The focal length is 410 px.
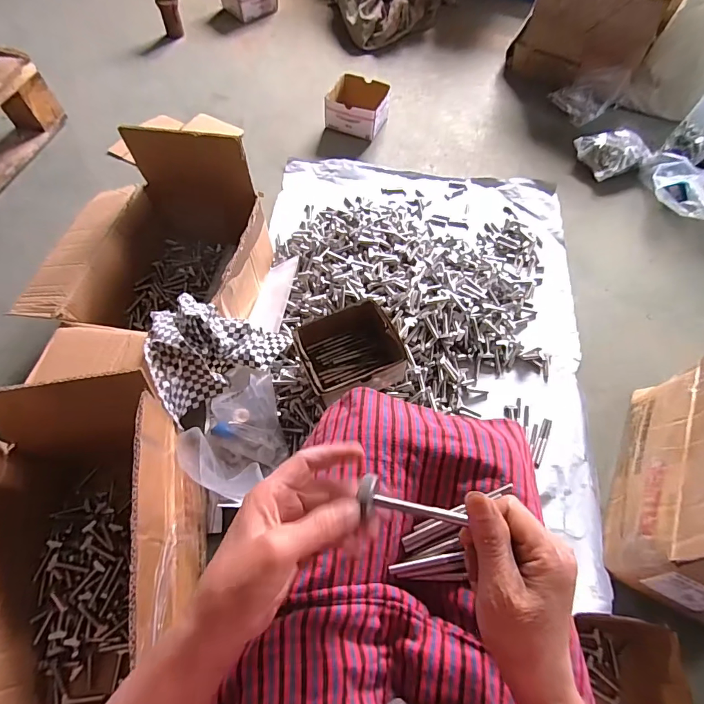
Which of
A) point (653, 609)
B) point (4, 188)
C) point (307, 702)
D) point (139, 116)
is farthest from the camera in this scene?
point (139, 116)

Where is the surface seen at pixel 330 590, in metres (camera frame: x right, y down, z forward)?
(-0.017, 0.185, 0.321)

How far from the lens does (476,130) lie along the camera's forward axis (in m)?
1.226

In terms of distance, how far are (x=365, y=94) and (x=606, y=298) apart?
82.2 cm

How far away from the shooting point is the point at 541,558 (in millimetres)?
243

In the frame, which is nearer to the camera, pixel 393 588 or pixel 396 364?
pixel 393 588

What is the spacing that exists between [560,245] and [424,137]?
0.508 meters

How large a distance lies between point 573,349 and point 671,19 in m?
1.112

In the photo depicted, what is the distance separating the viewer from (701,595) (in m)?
0.554

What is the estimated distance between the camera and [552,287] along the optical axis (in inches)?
37.25

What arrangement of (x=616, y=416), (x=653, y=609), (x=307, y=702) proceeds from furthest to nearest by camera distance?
(x=616, y=416)
(x=653, y=609)
(x=307, y=702)

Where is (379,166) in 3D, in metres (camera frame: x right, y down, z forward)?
(0.076, -0.502, 1.122)

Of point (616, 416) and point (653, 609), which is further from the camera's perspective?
point (616, 416)

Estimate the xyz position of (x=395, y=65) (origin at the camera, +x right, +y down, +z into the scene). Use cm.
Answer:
(14.2, -94.4, 136.2)

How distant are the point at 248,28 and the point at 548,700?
190.3 centimetres

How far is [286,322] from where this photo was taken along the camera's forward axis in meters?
0.802

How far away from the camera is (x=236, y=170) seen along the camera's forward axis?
0.743 m

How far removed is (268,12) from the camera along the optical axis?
1.488 meters

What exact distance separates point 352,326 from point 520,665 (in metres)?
0.534

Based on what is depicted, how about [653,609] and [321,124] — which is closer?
[653,609]

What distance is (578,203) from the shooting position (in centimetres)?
109.2

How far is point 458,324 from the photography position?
81.7cm

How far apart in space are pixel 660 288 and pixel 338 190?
2.648 ft
